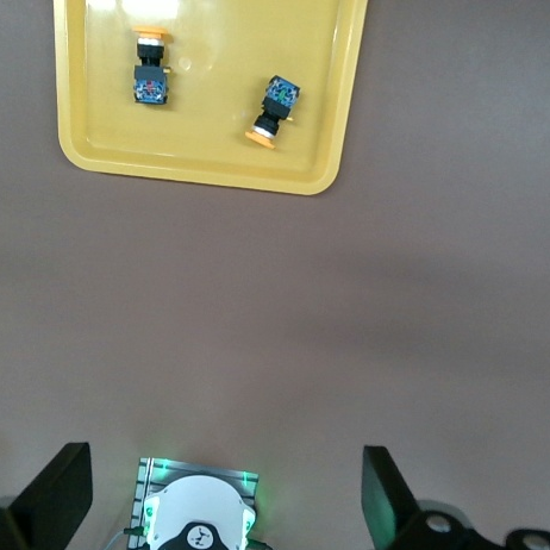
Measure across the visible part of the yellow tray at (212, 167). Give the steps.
Physical size ≈ 33.7 cm
Edges: (57, 97), (350, 97)
Size in the image = 350 - 57 = 293 px
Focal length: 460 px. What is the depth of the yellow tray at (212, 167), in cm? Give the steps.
Depth = focal length * physical size / size in the image = 460 * 33.7 / 293 = 52.9 cm
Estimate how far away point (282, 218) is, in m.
0.605
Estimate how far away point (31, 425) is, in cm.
71.0
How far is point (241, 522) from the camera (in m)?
0.735
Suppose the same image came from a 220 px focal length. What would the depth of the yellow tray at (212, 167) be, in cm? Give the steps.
Depth = focal length * physical size / size in the image = 220 * 33.7 / 293 = 25.3 cm
